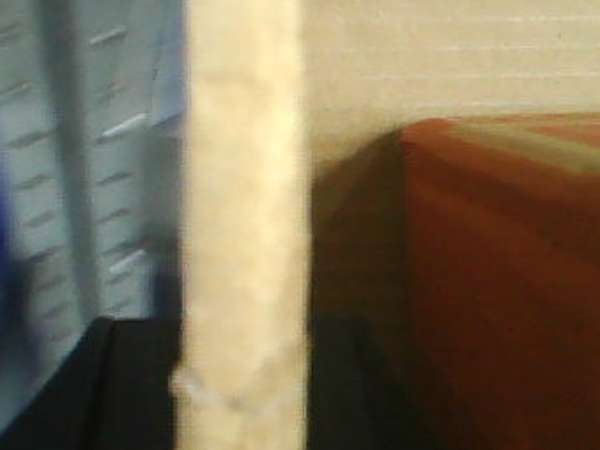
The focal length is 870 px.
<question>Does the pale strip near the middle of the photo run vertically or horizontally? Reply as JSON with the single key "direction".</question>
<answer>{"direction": "vertically"}</answer>
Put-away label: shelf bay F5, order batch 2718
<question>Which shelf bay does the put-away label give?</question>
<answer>The label gives shelf bay F5.</answer>
<question>Relative to the camera, is the spot at (556, 429) farther off than the spot at (308, 147)?</question>
<answer>No.</answer>
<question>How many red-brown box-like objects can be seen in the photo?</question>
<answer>There is one red-brown box-like object.</answer>
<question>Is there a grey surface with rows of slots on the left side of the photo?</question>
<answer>Yes, a grey slotted surface is on the left.</answer>
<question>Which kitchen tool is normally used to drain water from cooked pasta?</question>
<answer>A colander is normally used to drain cooked pasta.</answer>
<question>farther from camera: the spot at (248, 41) or the spot at (595, 371)?</question>
<answer>The spot at (595, 371).</answer>
